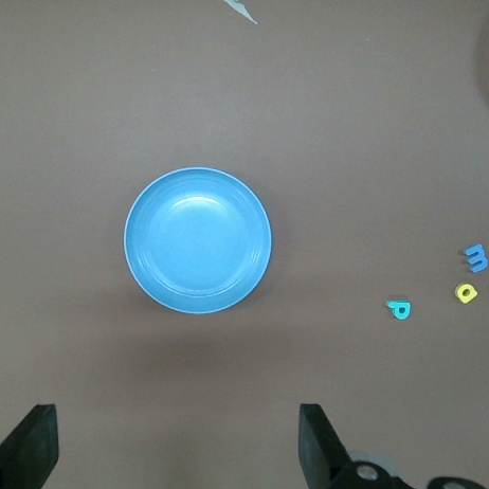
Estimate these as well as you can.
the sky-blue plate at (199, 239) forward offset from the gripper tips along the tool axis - 40.8 centimeters
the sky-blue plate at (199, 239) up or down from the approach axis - up
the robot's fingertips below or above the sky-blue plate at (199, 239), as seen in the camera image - below
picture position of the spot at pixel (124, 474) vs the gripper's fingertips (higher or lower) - lower
